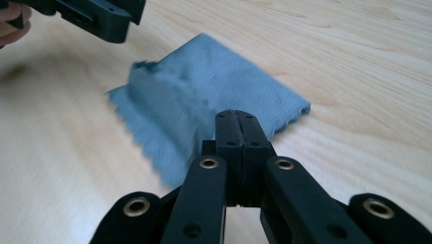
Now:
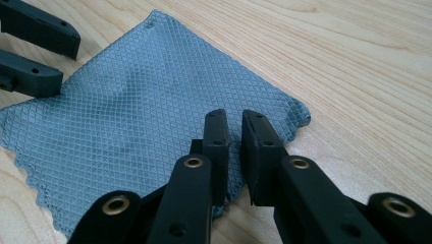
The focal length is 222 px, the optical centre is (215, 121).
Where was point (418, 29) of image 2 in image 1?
[401, 40]
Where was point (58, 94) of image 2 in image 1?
moved
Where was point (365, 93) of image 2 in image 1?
[363, 73]
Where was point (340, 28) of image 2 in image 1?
[347, 37]
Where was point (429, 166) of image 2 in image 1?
[403, 112]
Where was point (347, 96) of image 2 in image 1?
[351, 74]
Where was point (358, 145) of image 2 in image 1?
[357, 100]
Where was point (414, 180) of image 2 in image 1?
[393, 118]
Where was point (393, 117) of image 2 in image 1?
[382, 87]
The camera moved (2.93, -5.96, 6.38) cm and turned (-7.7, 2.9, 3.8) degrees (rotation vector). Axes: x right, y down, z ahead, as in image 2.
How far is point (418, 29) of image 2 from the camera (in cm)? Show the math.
In image 1: (401, 40)
Lens distortion: small
With the camera's turn undone = (401, 40) rotated by (7.7, -2.9, -3.8) degrees = (387, -4)
Shift in y = -4 - 29 = -33 px
Pixels from centre = -4 - 121 = -125 px
Depth = (focal length × move down - pixels from centre × move ahead) / shift = (222 × (-5.96) - (-125) × 6.38) / (-33) = (-1323.12 - (-797.5)) / (-33) = -525.62 / (-33) = 15.9 cm
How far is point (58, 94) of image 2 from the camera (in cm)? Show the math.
In image 1: it moved, so can't triangulate
Estimated depth ≈ 12.6 cm
